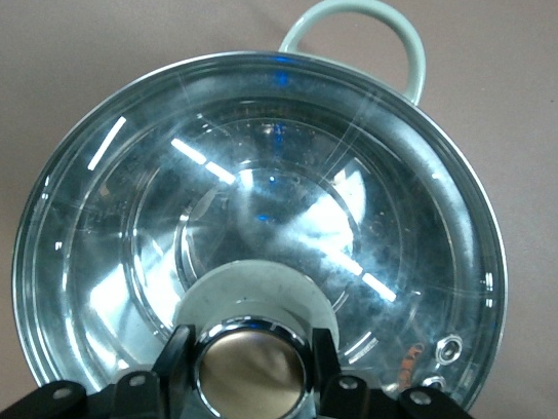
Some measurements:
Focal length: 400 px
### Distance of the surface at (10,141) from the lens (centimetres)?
31.2 centimetres

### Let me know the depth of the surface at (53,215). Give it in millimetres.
187 millimetres

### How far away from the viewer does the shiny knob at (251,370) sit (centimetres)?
13.9 centimetres

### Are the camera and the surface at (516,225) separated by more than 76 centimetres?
No

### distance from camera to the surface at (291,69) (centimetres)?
17.8 centimetres

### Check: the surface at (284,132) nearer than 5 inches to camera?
No

